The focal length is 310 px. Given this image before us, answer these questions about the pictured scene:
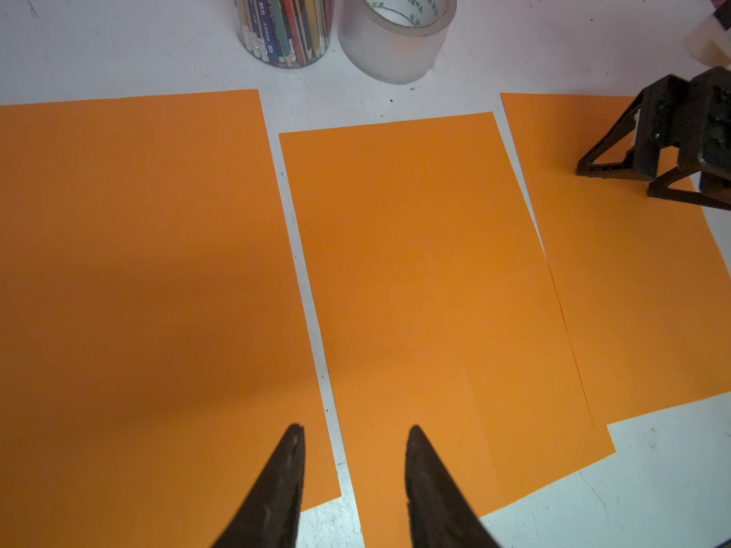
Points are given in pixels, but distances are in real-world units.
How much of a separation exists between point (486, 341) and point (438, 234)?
89 mm

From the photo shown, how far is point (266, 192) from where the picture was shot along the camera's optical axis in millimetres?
233

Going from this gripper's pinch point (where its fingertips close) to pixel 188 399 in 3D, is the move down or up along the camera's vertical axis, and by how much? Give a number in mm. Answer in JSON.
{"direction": "down", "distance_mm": 26}

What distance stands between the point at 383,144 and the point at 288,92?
9.2 centimetres

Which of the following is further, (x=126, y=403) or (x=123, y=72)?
(x=123, y=72)

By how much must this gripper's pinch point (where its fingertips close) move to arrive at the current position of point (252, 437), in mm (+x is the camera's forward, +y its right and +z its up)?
(98, -68, -49)

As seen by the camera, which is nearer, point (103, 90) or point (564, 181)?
point (103, 90)

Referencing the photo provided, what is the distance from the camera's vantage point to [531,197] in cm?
29.1

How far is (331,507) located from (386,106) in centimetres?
29.6

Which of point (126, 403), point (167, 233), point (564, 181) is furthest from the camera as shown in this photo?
point (564, 181)

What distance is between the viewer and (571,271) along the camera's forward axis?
28.2 centimetres

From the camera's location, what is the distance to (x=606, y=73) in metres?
0.359

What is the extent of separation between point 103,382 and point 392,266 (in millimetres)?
204

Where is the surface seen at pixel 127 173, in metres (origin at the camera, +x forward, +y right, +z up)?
(0.212, -0.172, 0.068)

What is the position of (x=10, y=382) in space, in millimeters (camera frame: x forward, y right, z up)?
(170, -209, -60)

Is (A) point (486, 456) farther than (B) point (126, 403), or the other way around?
(A) point (486, 456)

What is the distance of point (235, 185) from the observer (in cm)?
22.8

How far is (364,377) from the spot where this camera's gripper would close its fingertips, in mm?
125

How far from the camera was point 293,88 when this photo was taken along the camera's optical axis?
259mm

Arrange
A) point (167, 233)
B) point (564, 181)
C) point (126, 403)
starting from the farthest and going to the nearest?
point (564, 181) → point (167, 233) → point (126, 403)

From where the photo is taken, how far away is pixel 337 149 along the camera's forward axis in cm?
25.5

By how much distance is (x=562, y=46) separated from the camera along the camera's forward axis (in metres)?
0.353

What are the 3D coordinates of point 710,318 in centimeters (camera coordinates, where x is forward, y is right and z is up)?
(30.6, 32.5, -3.9)

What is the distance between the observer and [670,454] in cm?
26.2

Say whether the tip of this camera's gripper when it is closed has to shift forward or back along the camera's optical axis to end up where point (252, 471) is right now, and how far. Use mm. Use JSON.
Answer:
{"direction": "forward", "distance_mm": 94}

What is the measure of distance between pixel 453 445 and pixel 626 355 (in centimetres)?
17.6

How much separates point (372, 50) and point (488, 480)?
330 mm
